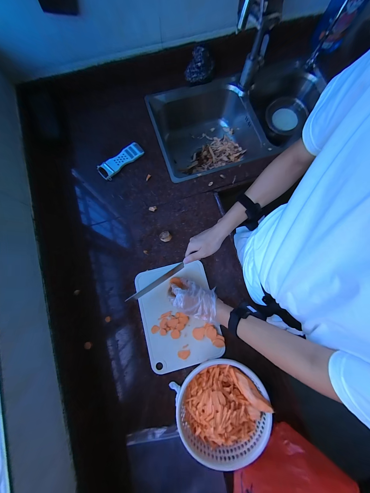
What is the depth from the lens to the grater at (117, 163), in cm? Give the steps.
Edges: (100, 175), (141, 147)
Actual span across the line of sight ≈ 17.2 cm
Apparent span = sqrt((141 - 100)^2 + (175 - 147)^2) = 50 px
Focal length ≈ 170 px
Depth = focal length * actual span / apparent span = 170 * 17.2 / 50 = 58.5 cm
